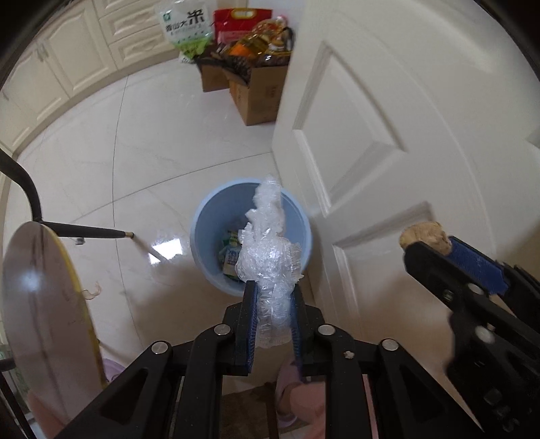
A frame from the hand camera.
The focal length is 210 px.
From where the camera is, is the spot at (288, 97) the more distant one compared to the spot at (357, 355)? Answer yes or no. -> yes
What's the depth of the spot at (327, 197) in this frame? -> 0.434 m
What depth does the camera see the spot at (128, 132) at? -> 0.686 m
